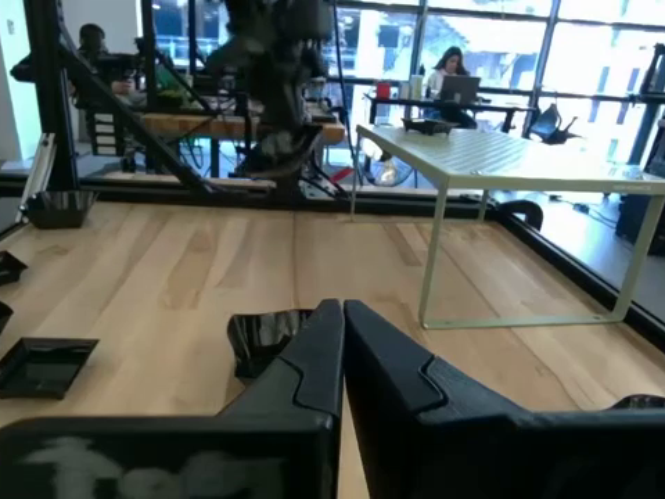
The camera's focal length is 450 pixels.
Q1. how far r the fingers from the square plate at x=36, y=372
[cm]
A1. 32.1 cm

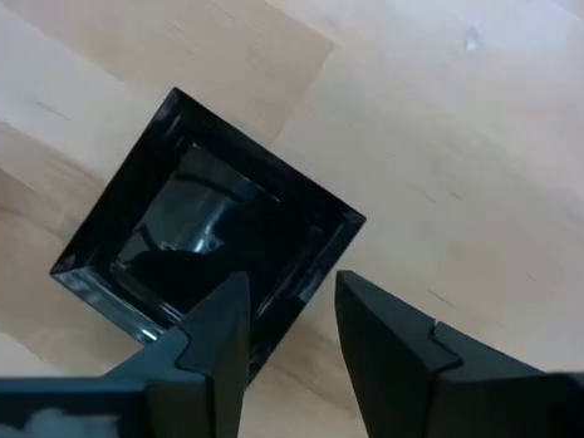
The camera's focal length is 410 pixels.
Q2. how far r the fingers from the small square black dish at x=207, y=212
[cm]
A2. 3.8 cm

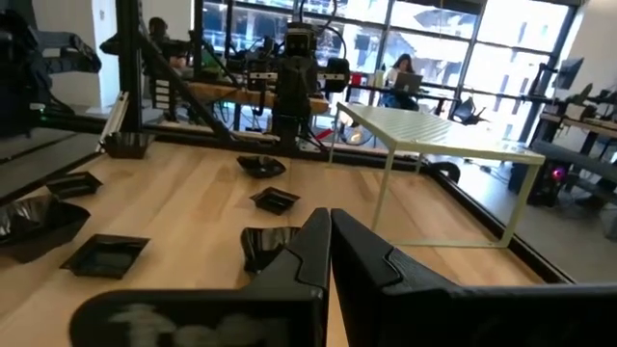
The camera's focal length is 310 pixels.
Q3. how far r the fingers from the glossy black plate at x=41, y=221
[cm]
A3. 41.5 cm

